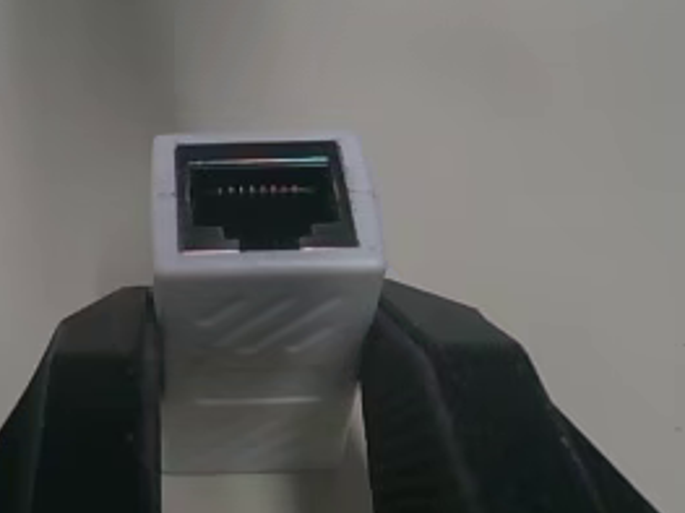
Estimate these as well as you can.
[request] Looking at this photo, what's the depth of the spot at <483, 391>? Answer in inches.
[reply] 3
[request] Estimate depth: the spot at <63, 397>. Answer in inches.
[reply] 3
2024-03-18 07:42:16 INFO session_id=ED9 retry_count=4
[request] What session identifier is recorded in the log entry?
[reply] ED9
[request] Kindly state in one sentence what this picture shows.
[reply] The picture shows a white network-style connector held between two black gripper fingers against a plain, pale background.
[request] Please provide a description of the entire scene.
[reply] Two black gripper fingers hold a white, box-shaped connector with a dark rectangular socket facing upward. A row of small metallic contacts is visible inside the socket. The background is a plain, pale grey surface.
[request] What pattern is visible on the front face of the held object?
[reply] Slanted parallel ridges
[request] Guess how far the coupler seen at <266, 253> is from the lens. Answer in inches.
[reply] 3
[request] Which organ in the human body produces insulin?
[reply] The pancreas
